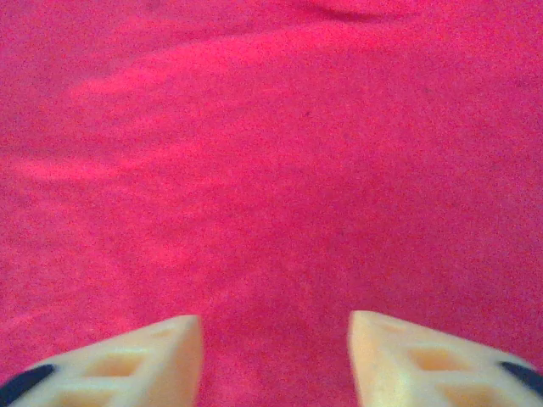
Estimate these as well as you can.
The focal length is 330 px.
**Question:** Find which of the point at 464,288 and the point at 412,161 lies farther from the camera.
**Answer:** The point at 412,161

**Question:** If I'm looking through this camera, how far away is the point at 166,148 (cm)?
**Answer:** 20.7 cm

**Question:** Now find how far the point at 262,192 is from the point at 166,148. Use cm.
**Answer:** 7.3 cm

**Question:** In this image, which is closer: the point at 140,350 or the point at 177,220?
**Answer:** The point at 140,350

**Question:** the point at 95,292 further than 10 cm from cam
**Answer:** Yes

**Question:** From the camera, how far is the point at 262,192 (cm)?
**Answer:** 17.8 cm

